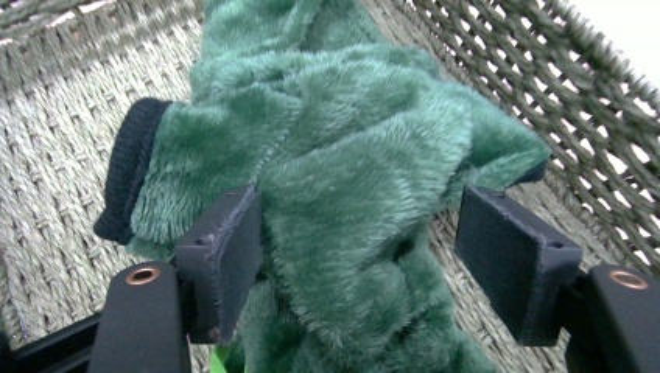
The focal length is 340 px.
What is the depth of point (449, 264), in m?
0.16
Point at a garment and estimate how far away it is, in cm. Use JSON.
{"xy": [351, 179], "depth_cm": 9.8}
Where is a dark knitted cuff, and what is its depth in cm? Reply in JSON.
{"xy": [128, 167], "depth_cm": 10.1}
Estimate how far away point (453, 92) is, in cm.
10.2
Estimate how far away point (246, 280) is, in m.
0.08
